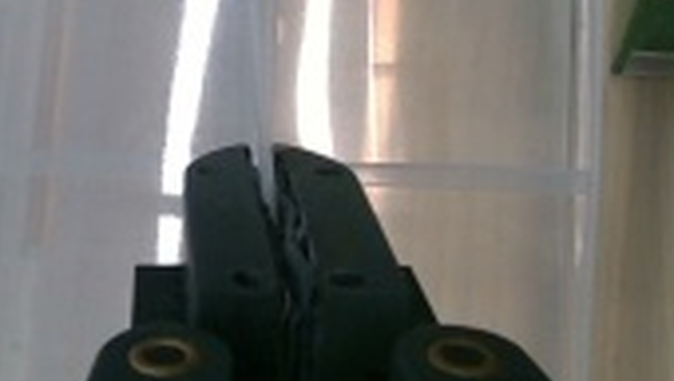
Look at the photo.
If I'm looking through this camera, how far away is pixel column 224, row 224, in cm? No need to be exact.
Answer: About 10 cm
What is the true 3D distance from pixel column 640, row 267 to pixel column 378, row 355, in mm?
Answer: About 220 mm
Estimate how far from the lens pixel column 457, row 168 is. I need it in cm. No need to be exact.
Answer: About 30 cm
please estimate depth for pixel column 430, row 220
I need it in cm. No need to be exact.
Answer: About 30 cm
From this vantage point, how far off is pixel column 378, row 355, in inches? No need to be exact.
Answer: About 3 in
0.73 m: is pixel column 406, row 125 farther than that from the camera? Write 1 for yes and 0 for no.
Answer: 0
